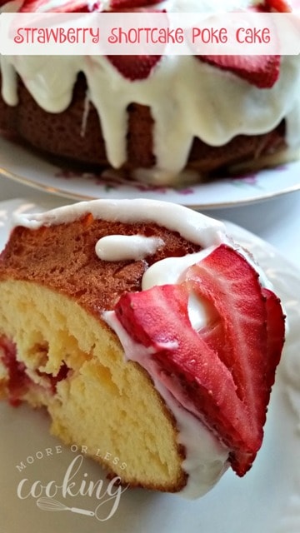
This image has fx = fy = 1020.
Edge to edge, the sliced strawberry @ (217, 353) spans 3 cm.
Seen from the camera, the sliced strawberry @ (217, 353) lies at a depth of 20 cm.
